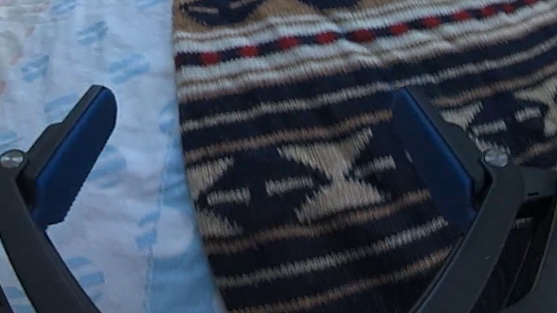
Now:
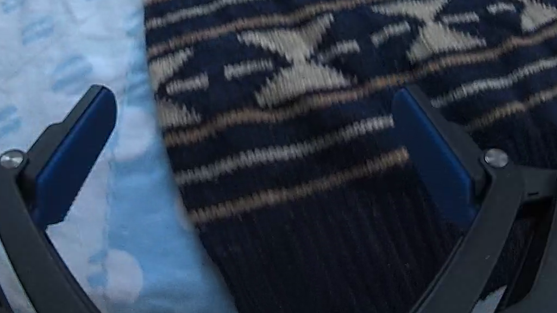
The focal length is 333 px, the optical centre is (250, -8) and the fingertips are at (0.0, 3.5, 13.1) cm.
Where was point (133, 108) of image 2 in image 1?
[171, 209]
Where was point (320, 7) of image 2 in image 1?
[359, 120]
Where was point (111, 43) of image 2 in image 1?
[143, 136]
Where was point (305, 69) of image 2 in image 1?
[344, 186]
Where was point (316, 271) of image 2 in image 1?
out of view
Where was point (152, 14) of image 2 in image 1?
[189, 116]
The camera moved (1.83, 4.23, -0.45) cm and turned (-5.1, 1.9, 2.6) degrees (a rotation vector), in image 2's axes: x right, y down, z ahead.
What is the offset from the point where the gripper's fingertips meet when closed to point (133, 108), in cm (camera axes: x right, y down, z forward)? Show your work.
Match in image 1: (171, 209)
Lens distortion: too large to triangulate
Depth by eye: about 15.5 cm
Right of the camera: about -5.9 cm
Down from the camera: about 5.9 cm
From the fingertips = (right, down, depth) - fingertips = (-5.9, 5.9, 15.5) - (0.0, 3.5, 13.1) = (-5.9, 2.4, 2.4) cm
Would the fingertips close on that exact spot? no
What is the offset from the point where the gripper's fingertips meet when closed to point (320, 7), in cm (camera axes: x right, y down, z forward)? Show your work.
Match in image 1: (359, 120)
Lens distortion: too large to triangulate
Depth by eye: about 17.0 cm
Right of the camera = (x - centre x) * depth / focal length = (320 - 250) * 17.0 / 333 = 3.6 cm
Down from the camera = (y - centre y) * depth / focal length = (7 - (-8)) * 17.0 / 333 = 0.8 cm
From the fingertips = (right, down, depth) - fingertips = (3.6, 0.8, 17.0) - (0.0, 3.5, 13.1) = (3.6, -2.7, 3.9) cm
Would the fingertips close on that exact spot? no
